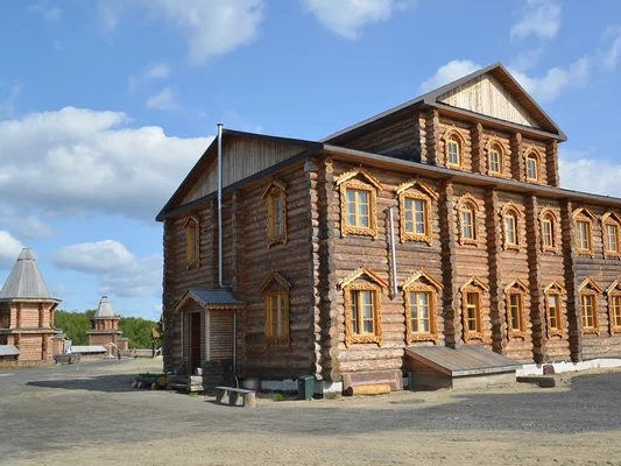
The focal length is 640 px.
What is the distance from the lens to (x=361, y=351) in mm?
20461

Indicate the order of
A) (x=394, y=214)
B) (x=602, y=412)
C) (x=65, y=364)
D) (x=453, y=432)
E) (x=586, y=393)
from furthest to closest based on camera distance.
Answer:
(x=65, y=364) > (x=394, y=214) > (x=586, y=393) > (x=602, y=412) > (x=453, y=432)

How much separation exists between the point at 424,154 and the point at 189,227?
11.0 meters

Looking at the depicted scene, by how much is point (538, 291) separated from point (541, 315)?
97cm

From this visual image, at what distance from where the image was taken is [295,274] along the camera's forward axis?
21.0 meters

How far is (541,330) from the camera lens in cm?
2624

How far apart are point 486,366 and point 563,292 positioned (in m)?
8.53

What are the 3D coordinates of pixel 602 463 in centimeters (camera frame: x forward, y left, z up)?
(896, -413, -325)

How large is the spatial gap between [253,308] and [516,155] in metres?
13.5

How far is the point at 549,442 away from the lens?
1072 centimetres

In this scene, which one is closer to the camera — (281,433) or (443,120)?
(281,433)

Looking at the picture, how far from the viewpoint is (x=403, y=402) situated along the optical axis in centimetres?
1774

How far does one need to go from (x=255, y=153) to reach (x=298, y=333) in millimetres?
7312

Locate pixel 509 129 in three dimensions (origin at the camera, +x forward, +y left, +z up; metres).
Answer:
(27.83, -8.74, 4.53)

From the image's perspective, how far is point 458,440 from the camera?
1111 centimetres

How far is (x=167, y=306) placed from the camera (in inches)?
1156

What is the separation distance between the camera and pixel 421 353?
70.2ft

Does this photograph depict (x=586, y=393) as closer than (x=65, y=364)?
Yes

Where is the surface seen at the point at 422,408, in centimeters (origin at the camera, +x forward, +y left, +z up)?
(1622, -286, -448)

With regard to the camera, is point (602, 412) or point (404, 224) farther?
point (404, 224)

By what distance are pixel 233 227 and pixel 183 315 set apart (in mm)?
4250

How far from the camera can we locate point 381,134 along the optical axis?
26.2 metres

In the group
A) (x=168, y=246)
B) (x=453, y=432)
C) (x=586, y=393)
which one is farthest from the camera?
(x=168, y=246)
